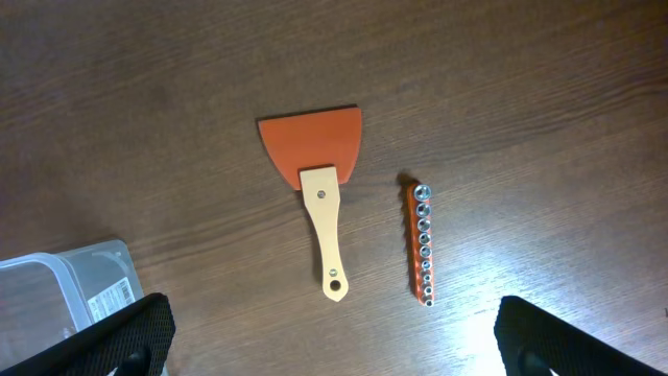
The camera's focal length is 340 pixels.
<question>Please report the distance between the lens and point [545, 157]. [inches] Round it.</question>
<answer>13in</answer>
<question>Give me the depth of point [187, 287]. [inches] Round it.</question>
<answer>13in</answer>
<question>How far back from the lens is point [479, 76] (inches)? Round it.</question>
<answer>13in</answer>
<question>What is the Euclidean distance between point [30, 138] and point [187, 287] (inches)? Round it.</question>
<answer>8in</answer>
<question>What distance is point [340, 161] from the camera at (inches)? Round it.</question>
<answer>13in</answer>
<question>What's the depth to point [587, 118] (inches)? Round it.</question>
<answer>13in</answer>
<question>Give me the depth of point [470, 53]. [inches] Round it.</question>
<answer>13in</answer>
